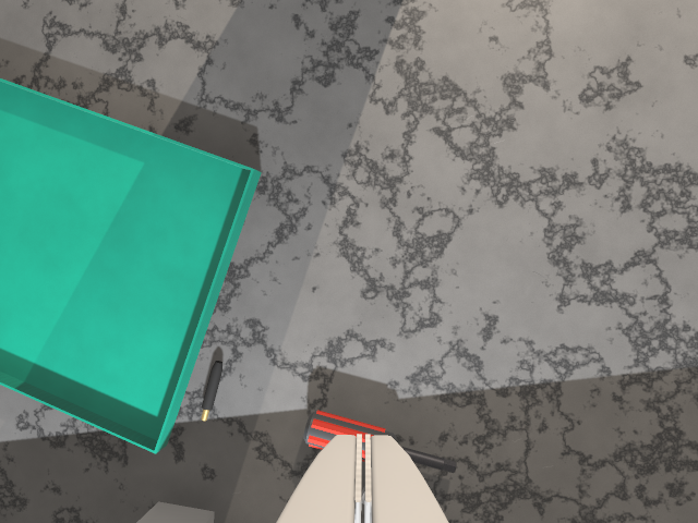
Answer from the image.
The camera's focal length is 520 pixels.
Need the left-right offset of the plug located at (212, 389) wrt the fingertips. (Unit: centimeters) Roughly is fine. Leave out the unit. Use signs: + is right.
-13
Which horizontal and vertical shift centers the end effector on the surface at (589, 34), in centimeters? Roughly is fine. Leave out the unit. Use signs: + is right and up.
(17, 18)
What left-right shift would put the TCP in line with the screwdriver located at (337, 424), in centimeters? Roughly is fine. Leave out the unit. Positive means right.
-2
Can you tell me the distance from the gripper's fingers to the tray located at (108, 262), in centimeters? Roughly is fine. Leave out the unit.
37
I'd like to know the vertical offset, gripper frame, from my fingers' line to the surface at (132, 458). (Unit: centimeters) Roughly is fine. Leave out the unit. Positive means up.
-17
